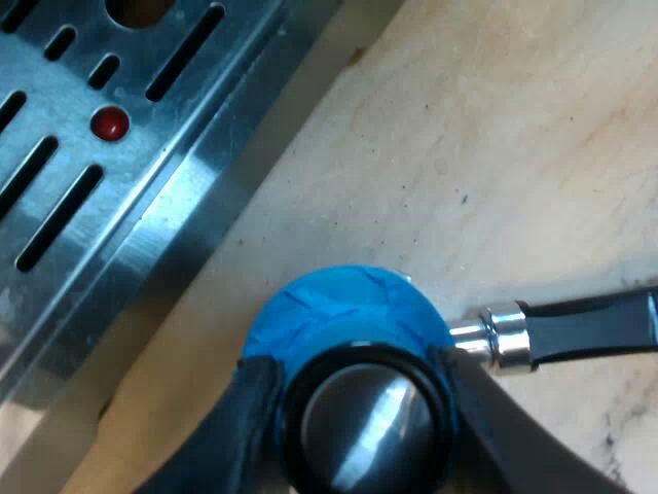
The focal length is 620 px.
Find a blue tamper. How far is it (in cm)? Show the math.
Location: (339, 309)
Endpoints: (246, 338), (430, 301)
Size in pixels = √((430 − 246)² + (338 − 301)²) = 188 px
True size ≈ 4.3 cm
Distance = focal length × true size / size in pixels = 620 × 4.3 / 188 = 14.2 cm
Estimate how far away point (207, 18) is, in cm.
19.2
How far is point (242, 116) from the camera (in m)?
0.189
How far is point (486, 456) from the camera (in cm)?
8.1
